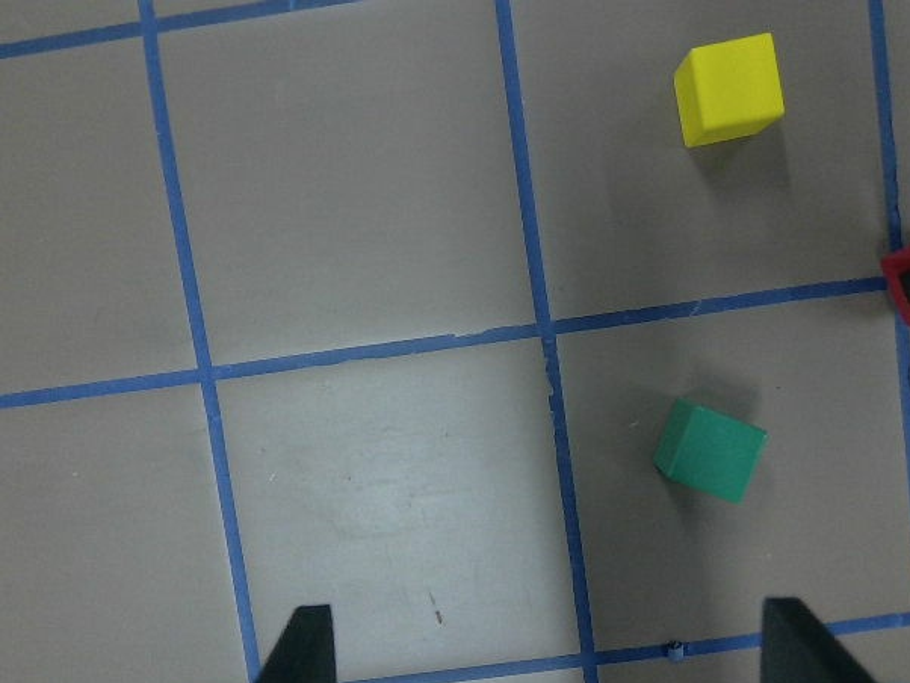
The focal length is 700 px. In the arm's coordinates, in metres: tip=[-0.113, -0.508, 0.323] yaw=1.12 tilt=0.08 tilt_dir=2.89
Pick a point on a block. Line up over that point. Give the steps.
Block: pixel (727, 82)
Where the gripper would land: (517, 432)
Gap right in the image ~ 0.128 m
Gap up in the image ~ 0.217 m
Image right, in the arm's axes = (cos(yaw), sin(yaw)) = (cos(1.12), sin(1.12)) = (0.436, 0.900)
Image up, in the arm's axes = (-sin(yaw), cos(yaw)) = (-0.900, 0.436)
Move = gap right * image right + gap up * image up = 0.128 * (0.436, 0.900) + 0.217 * (-0.900, 0.436) = (-0.139, 0.210) m
New position = tip + move = (-0.113, -0.508) + (-0.139, 0.210) = (-0.252, -0.298) m
Distance to move = sqrt((-0.139)**2 + 0.210**2) = 0.252 m
Already lined up (within 0.02 m)? 0.252 >= 0.02, so no
